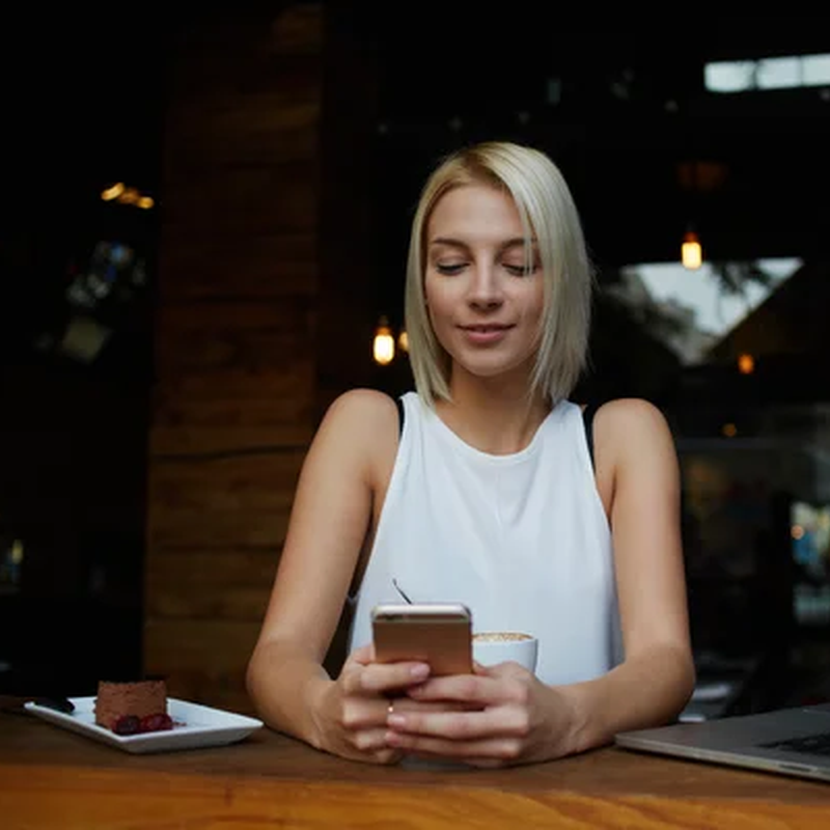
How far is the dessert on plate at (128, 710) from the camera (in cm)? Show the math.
Opposite edges: (93, 708), (167, 707)
Physical size ≈ 8.1 cm
Size in pixels = √((167 − 93)² + (708 − 707)²) = 74 px
Focal length ≈ 1150 px
Depth = focal length × physical size / size in pixels = 1150 × 8.1 / 74 = 125.9 cm
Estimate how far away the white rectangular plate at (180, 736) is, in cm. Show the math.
Opposite edges: (39, 718), (260, 721)
Physical size ≈ 23.8 cm
Size in pixels = √((260 − 39)² + (721 − 718)²) = 221 px
Depth = focal length × physical size / size in pixels = 1150 × 23.8 / 221 = 123.8 cm
